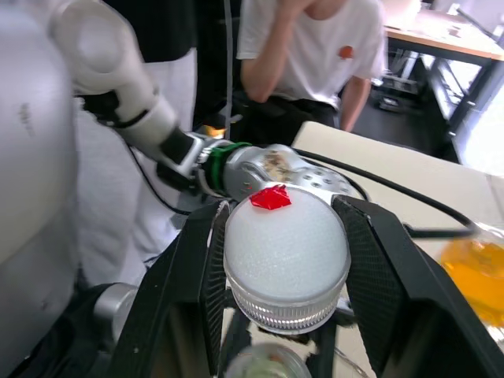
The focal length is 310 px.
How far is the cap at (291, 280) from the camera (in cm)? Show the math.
Actual size ≈ 4.5 cm
Opposite edges: (269, 187), (304, 332)
Size in pixels = √((304 - 269)² + (332 - 187)²) = 149 px
Distance from the camera = focal length · actual size / size in pixels = 310 · 4.5 / 149 = 9.4 cm
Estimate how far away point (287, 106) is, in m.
1.05
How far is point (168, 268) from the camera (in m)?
0.07
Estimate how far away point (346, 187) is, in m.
0.25
